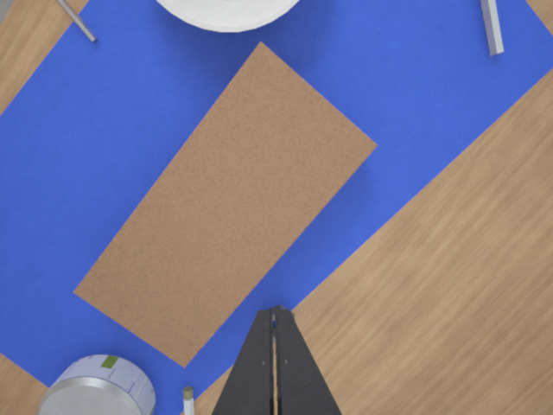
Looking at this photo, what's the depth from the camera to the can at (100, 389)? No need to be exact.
10 inches

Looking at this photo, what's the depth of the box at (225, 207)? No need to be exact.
8 inches

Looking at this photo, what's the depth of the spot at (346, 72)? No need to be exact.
9 inches

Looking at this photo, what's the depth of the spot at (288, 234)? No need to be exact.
9 inches

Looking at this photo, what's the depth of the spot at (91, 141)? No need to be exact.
10 inches

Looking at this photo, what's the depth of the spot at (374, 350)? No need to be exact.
11 inches

